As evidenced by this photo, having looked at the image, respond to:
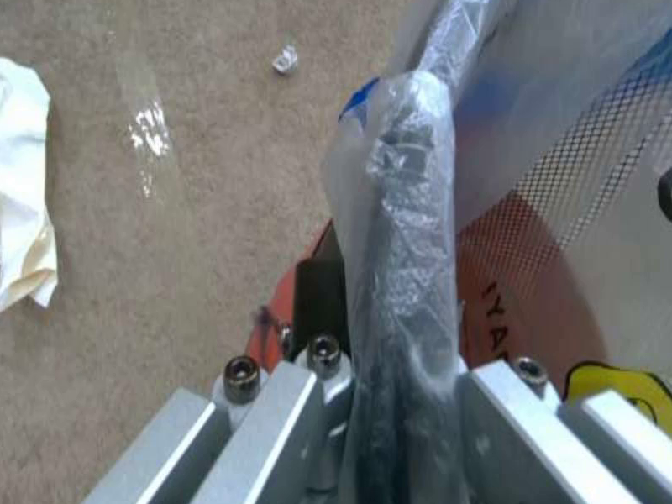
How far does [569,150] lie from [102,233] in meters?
0.419

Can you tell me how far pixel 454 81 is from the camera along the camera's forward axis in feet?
0.372

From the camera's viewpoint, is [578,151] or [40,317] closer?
[578,151]

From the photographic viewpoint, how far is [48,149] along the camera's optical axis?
0.429 m

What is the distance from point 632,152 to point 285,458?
18.2 cm

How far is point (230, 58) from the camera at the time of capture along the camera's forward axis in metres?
0.532

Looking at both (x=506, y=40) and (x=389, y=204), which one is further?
(x=506, y=40)

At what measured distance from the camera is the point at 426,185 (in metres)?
0.098

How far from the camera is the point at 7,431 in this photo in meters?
0.345

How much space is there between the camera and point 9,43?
0.454 m

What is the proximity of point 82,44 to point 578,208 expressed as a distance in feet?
1.750

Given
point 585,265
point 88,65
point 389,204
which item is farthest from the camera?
point 88,65

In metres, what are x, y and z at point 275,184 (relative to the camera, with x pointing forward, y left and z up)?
(0.494, 0.072, 0.061)

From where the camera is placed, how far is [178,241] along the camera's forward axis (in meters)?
0.440

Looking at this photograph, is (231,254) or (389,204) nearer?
(389,204)

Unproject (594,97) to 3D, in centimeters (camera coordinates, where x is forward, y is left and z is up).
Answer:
(15.9, -9.7, 4.4)

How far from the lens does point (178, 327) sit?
413mm

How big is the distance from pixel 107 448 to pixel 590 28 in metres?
0.414

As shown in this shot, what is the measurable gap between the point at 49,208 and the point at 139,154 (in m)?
0.100

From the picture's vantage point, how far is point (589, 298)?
8.14 inches

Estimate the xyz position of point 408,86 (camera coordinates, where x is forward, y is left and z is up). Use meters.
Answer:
(0.103, -0.018, 0.031)

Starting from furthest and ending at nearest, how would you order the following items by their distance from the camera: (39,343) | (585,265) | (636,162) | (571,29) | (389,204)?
1. (39,343)
2. (585,265)
3. (636,162)
4. (571,29)
5. (389,204)

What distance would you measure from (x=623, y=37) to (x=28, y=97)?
495 mm
